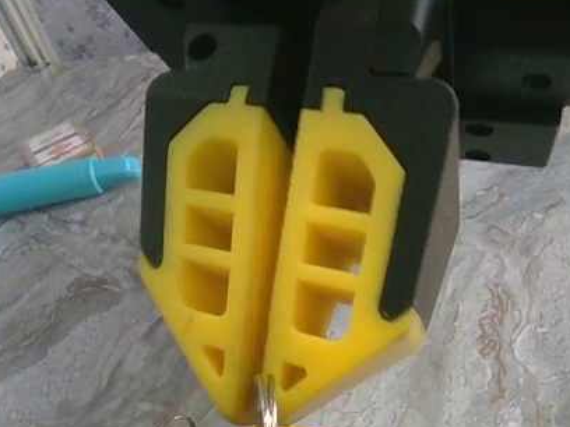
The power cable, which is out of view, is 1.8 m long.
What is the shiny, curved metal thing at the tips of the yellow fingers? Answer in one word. Ring
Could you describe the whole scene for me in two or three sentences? A black robotic gripper with two yellow, hollowed-out fingers is closed above a grey marble-patterned surface, with shiny metal at its tips. A teal stick-like object lies on the left, with a small pale item with reddish markings behind it.
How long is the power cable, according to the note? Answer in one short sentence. The power cable is 1.8 m long.
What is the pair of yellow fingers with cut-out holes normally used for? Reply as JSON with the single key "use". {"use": "gripping and holding objects"}
What's the straight distance from the teal pen-like stick at [0, 194] over to pixel [60, 99]? [centimeters] Just the number. 23
